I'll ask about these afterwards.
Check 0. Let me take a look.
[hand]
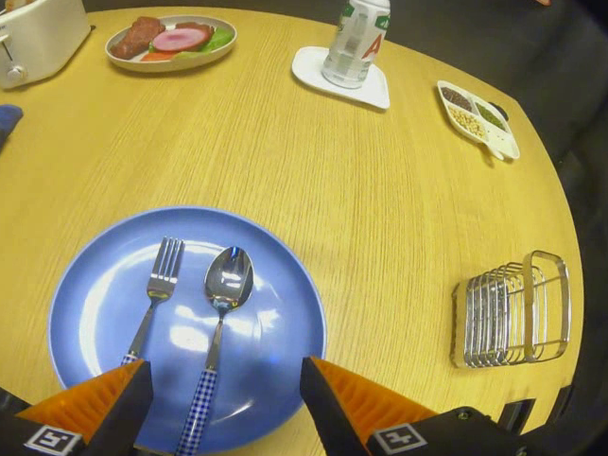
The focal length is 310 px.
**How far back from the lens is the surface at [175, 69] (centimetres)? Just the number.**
33.3

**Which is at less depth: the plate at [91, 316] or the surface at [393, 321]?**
plate at [91, 316]

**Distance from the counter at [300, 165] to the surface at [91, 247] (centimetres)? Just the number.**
21.6

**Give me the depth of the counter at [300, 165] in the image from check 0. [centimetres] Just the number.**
31.4

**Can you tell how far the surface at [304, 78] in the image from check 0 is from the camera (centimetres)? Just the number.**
37.7

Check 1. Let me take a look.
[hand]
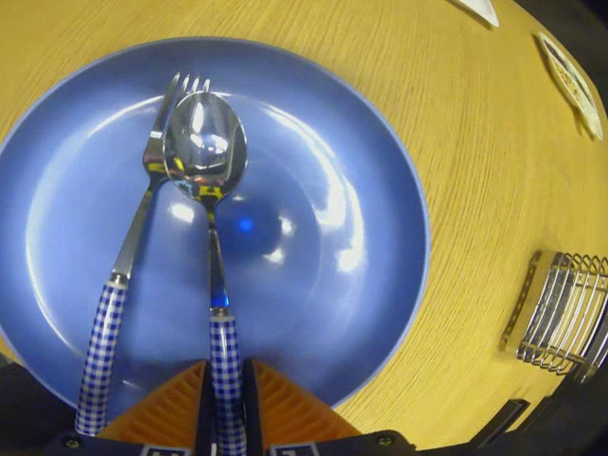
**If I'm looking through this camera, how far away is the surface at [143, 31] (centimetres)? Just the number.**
13.0

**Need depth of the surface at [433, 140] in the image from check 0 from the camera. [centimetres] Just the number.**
38.5

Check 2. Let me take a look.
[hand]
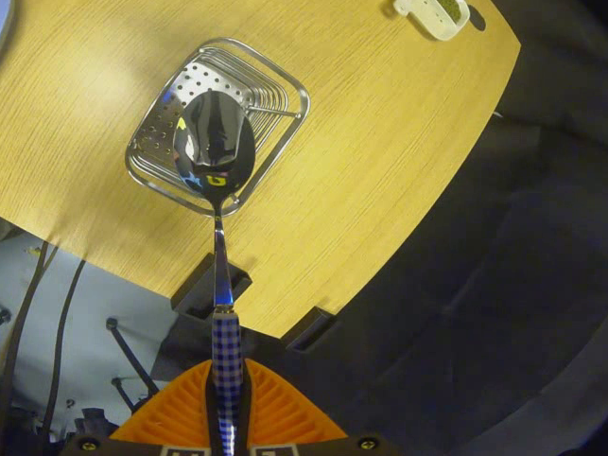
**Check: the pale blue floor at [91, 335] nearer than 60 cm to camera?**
no

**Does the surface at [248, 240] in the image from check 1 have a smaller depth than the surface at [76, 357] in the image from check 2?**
yes

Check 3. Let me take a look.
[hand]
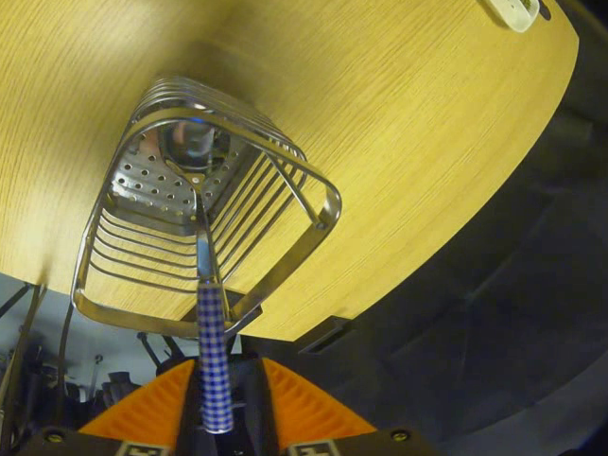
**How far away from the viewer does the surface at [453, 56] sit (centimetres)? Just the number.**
18.9

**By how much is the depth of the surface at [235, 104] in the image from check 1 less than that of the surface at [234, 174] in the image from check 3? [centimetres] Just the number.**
6.6

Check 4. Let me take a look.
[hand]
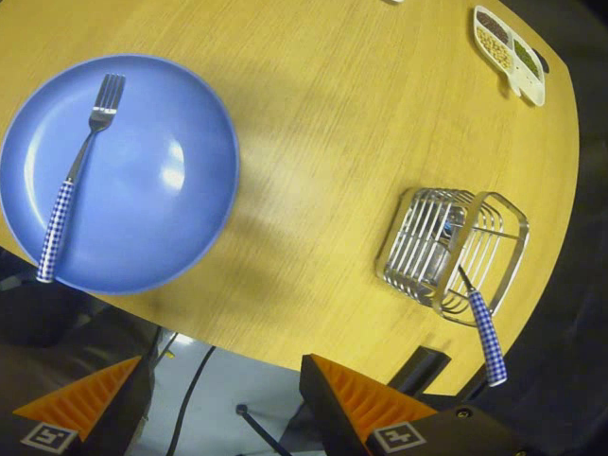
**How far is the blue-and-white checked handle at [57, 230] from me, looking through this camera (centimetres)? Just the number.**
18.4

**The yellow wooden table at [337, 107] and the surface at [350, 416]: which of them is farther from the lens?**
yellow wooden table at [337, 107]

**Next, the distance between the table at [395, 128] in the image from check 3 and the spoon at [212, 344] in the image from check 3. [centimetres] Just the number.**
20.8

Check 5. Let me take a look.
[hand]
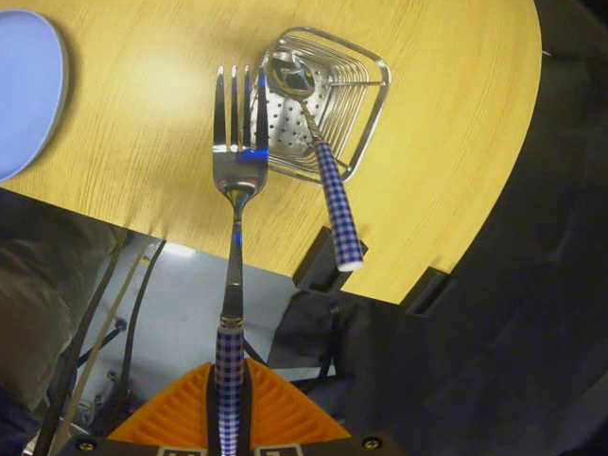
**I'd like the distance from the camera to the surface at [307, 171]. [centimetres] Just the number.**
29.0

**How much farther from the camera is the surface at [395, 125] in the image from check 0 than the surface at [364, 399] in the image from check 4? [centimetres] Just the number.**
27.9

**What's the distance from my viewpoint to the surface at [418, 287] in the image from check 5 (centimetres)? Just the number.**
41.9

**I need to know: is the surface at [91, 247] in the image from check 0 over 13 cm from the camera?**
yes

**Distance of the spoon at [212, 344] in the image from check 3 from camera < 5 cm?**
no

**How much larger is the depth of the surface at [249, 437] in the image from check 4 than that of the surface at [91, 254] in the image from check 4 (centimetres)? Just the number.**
92.8

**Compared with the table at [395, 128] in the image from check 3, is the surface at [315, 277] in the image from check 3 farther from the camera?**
yes

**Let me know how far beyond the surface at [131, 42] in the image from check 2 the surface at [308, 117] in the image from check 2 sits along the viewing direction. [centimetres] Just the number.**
10.7

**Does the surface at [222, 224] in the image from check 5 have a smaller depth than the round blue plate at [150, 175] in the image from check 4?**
no

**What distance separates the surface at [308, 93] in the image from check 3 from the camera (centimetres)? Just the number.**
17.9

